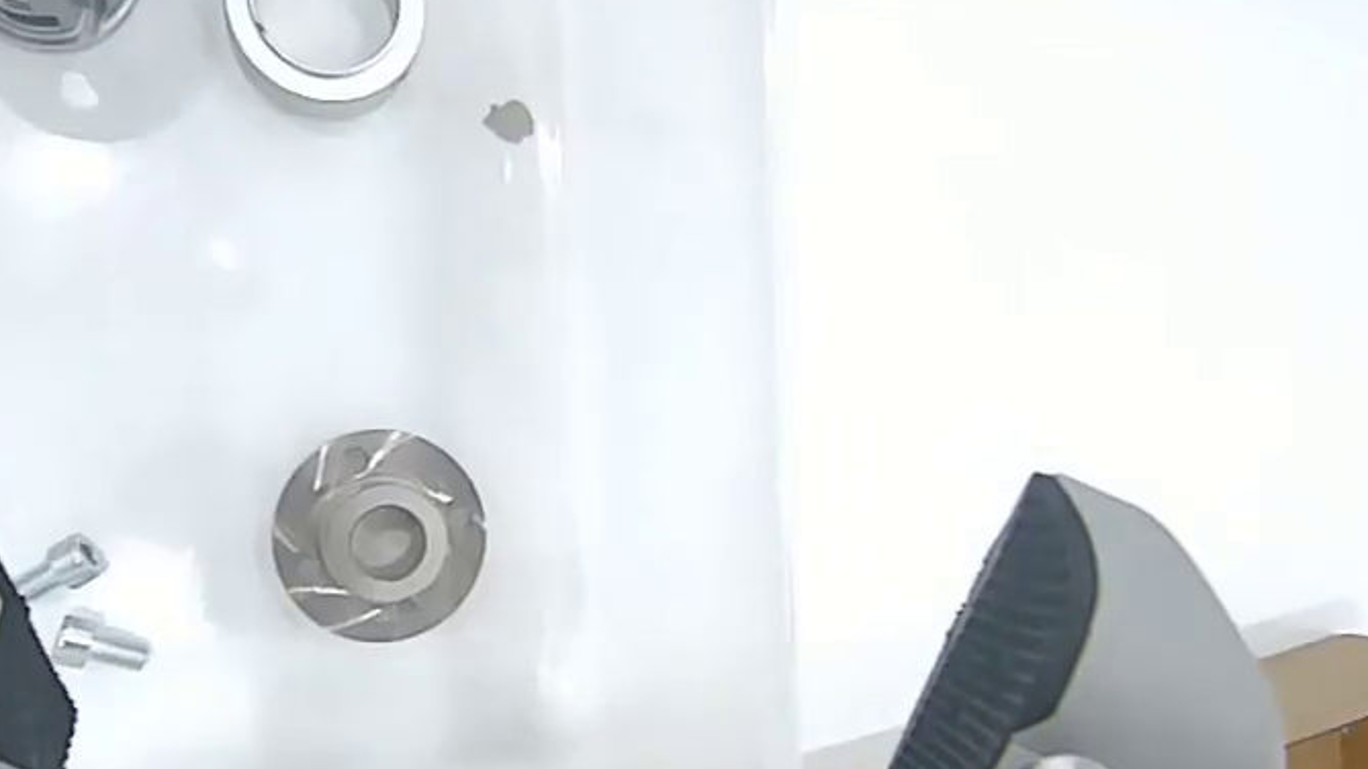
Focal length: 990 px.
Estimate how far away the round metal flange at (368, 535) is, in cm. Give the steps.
Real size ≈ 5.4 cm
Opposite edges: (272, 535), (485, 535)
Size in the image = 485 − 272 = 213 px
Depth = focal length × real size ÷ size in the image = 990 × 5.4 ÷ 213 = 25.1 cm
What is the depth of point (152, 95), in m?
0.247
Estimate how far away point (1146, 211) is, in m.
0.324
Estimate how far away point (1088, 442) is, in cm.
31.6
